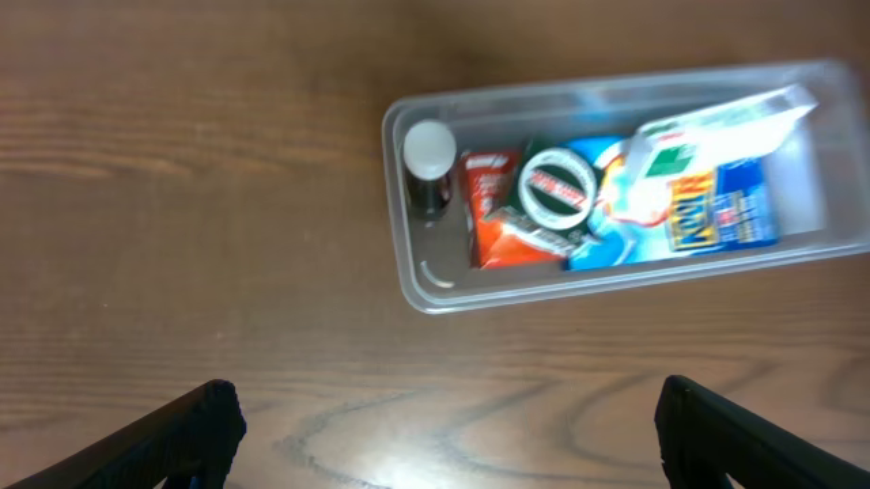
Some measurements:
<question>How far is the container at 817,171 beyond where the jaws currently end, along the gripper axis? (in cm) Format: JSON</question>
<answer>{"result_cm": 23.7}</answer>
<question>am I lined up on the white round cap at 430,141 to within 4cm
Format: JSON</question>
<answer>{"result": true}</answer>
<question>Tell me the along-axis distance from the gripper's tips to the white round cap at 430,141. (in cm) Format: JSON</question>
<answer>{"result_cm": 17.6}</answer>
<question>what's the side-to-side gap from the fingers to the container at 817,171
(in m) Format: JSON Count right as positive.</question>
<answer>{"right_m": 0.273}</answer>
